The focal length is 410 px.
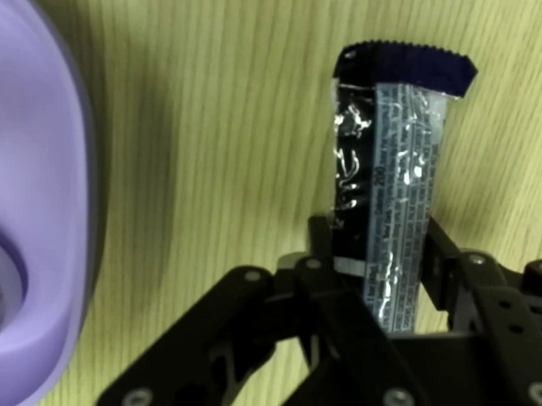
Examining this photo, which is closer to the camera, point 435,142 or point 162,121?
point 435,142

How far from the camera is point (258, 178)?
16.8 centimetres

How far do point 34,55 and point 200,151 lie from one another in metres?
0.068

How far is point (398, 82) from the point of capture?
137 millimetres

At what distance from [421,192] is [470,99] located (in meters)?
0.044

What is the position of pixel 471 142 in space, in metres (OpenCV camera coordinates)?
(0.079, -0.024, 0.160)

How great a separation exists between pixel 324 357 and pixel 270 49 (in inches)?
4.37

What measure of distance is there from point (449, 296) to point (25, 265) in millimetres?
168

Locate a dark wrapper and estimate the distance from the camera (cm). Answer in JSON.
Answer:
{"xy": [399, 147], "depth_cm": 14.0}

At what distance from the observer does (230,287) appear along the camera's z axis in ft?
0.380

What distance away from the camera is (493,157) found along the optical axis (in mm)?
161

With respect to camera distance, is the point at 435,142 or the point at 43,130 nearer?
the point at 435,142

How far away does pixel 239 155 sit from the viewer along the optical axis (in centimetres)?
16.6

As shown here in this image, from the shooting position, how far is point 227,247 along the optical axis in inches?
7.03

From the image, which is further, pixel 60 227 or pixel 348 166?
pixel 60 227

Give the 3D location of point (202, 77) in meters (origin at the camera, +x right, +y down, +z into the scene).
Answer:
(-0.026, -0.048, 0.159)

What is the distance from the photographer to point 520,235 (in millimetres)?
170

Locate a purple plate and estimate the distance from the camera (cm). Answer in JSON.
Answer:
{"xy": [55, 140], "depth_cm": 16.5}

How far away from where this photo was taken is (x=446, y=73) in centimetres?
13.8
